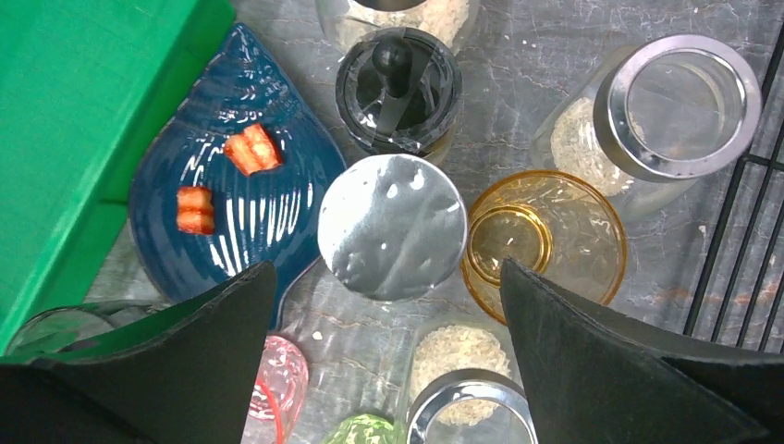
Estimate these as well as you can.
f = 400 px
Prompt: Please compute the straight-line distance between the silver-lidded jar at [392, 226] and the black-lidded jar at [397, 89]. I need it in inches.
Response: Best guess: 3 inches.

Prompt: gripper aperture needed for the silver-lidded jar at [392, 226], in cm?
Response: Around 6 centimetres, I'd say.

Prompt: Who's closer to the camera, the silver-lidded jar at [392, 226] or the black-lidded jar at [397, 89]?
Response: It looks like the silver-lidded jar is nearer.

